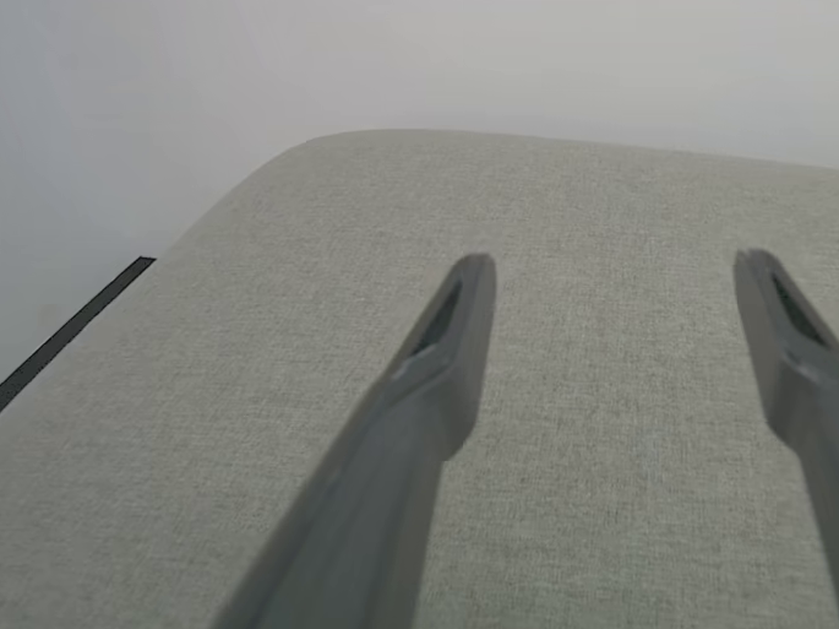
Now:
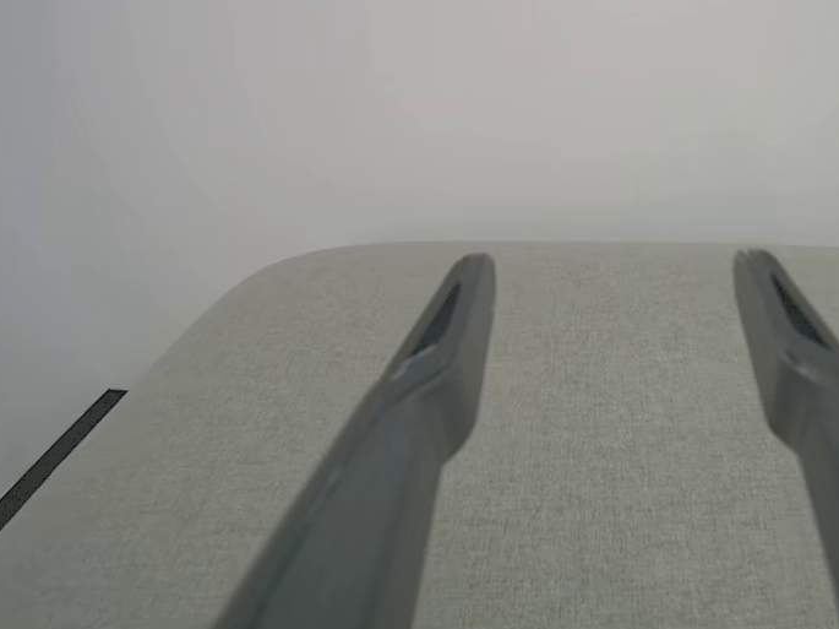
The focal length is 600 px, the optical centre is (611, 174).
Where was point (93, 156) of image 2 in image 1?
[126, 12]
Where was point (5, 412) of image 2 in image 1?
[35, 268]
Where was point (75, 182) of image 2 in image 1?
[106, 38]
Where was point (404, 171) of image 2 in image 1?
[449, 56]
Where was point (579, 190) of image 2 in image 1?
[630, 95]
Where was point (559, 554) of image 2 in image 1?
[617, 459]
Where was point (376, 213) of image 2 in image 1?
[416, 100]
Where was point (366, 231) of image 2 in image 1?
[405, 117]
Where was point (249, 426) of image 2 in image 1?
[289, 297]
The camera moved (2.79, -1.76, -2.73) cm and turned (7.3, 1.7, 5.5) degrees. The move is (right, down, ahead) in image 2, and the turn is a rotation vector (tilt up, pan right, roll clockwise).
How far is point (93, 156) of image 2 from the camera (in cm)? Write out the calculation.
Same point in image 1: (126, 12)
Lens distortion: too large to triangulate
Depth ~ 52.9 cm
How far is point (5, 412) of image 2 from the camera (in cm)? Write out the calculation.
Same point in image 1: (35, 268)
Lens distortion: too large to triangulate
Depth ~ 61.6 cm
